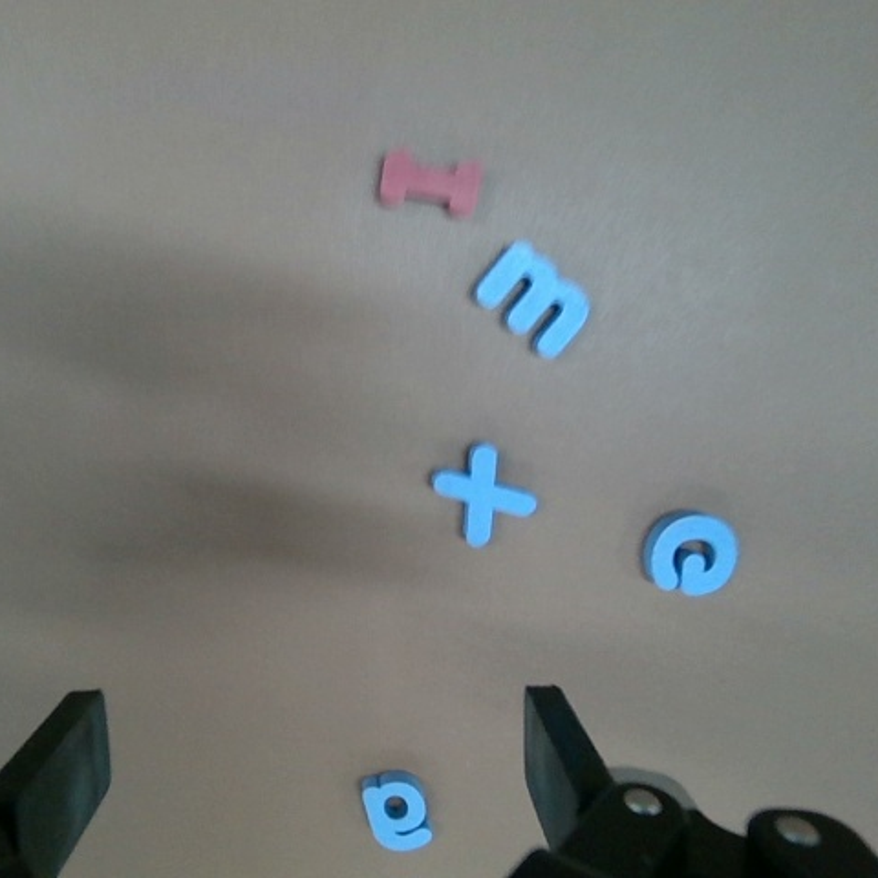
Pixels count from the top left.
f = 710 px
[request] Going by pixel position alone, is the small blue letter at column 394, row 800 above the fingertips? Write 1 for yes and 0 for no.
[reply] 0
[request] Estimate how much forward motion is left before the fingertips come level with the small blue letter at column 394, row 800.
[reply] about 115 millimeters
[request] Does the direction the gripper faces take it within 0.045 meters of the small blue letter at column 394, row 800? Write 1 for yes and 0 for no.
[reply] 0
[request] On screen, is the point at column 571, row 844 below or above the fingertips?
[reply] below
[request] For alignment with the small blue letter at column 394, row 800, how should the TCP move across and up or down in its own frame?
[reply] right 24 millimeters; down 102 millimeters
